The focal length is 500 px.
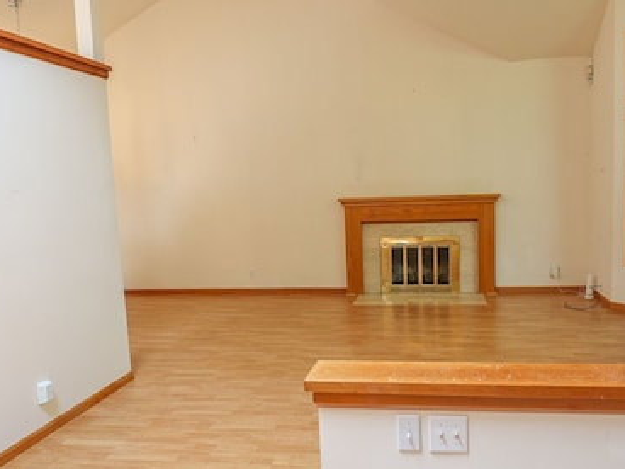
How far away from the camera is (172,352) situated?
13.5 feet

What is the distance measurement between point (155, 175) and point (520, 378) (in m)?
5.72

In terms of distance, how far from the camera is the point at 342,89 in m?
5.72

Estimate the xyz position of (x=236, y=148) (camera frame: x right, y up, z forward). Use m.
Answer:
(-0.87, 1.01, 6.07)

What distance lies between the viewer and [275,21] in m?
5.82

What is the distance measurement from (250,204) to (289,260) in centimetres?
82

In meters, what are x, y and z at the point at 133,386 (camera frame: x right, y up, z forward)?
(-1.17, -1.01, 3.45)

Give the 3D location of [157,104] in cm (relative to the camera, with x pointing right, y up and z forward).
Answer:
(-182, 155, 623)

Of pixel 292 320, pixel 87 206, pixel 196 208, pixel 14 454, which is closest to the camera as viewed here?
pixel 14 454

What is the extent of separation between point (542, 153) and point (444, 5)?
6.19 ft

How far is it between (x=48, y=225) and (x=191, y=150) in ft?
11.2

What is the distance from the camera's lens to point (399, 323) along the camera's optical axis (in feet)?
15.0

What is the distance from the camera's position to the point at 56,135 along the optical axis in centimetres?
299

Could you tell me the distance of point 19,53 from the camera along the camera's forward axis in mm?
2715

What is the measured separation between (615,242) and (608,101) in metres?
1.31

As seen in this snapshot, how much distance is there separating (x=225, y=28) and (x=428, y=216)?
3.20 m

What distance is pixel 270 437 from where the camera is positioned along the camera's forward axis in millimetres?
2602

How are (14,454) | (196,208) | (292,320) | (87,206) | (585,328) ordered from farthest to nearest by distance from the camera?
(196,208), (292,320), (585,328), (87,206), (14,454)

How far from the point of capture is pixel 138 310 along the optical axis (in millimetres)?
5733

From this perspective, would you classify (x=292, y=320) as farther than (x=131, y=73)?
No

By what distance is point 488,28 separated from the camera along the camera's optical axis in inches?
184

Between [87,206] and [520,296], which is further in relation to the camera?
[520,296]
